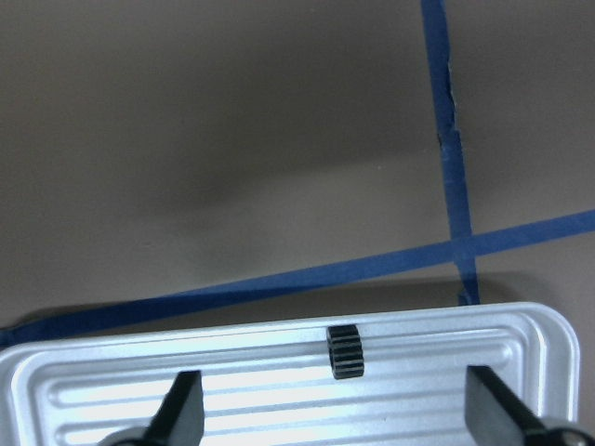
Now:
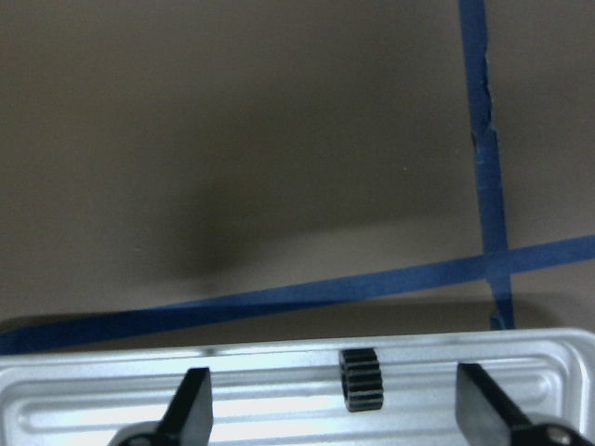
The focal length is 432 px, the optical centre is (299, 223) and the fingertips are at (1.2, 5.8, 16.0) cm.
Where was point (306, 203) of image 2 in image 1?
[292, 199]
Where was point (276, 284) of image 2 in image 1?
[270, 272]
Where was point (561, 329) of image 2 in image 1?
[520, 303]
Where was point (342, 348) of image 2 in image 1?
[328, 326]
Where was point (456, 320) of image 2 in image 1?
[428, 297]
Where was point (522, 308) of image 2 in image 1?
[485, 286]
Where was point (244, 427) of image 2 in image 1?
[244, 396]
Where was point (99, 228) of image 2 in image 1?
[110, 228]
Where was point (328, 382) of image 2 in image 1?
[317, 355]
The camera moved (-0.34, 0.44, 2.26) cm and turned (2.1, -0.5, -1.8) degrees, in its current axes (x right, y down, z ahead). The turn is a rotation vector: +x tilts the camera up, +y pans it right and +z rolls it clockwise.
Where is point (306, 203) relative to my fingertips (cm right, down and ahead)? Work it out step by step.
In image 1: (292, 199)
Lens distortion: small
With the camera's turn undone = (292, 199) rotated by (-2.1, 0.5, 1.8) degrees = (296, 215)
Parallax in y = 215 - 203 = 12 px
Pixels from centre = 215 - 223 = -8 px
Depth = (focal length · move down - pixels from centre · move ahead) / parallax = (432 · 0.44 - (-8) · 2.26) / 12 = (190.08 - (-18.08)) / 12 = 208.16 / 12 = 17.3 cm
Right of the camera = (x - centre x) · depth / focal length = (306 - 299) · 17.3 / 432 = 0.3 cm
Down from the camera = (y - centre y) · depth / focal length = (203 - 223) · 17.3 / 432 = -0.8 cm
From the fingertips = (right, down, depth) - fingertips = (0.3, -0.8, 17.3) - (1.2, 5.8, 16.0) = (-0.9, -6.6, 1.3) cm
Between the fingers? no
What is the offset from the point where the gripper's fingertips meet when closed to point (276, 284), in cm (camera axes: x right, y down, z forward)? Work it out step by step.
In image 1: (270, 272)
Lens distortion: small
With the camera's turn undone = (270, 272) rotated by (-2.1, 0.5, 1.8) degrees = (272, 287)
Parallax in x = 272 - 276 = -4 px, too small to triangulate
Depth by eye ≈ 16.6 cm
Right of the camera = (x - centre x) · depth / focal length = (276 - 299) · 16.6 / 432 = -0.9 cm
Down from the camera = (y - centre y) · depth / focal length = (284 - 223) · 16.6 / 432 = 2.3 cm
From the fingertips = (right, down, depth) - fingertips = (-0.9, 2.3, 16.6) - (1.2, 5.8, 16.0) = (-2.1, -3.5, 0.6) cm
Between the fingers? no
